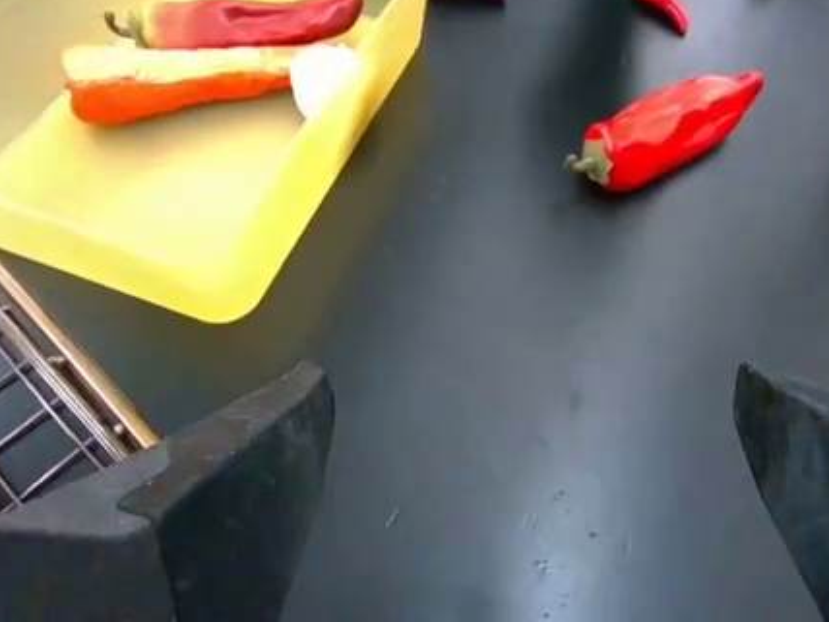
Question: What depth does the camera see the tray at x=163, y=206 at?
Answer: about 322 mm

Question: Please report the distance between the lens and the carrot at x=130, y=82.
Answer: about 327 mm

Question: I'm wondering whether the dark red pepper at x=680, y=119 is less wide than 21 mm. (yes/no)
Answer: no

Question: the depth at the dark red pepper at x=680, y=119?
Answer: about 348 mm

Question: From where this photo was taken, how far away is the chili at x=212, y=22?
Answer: about 354 mm

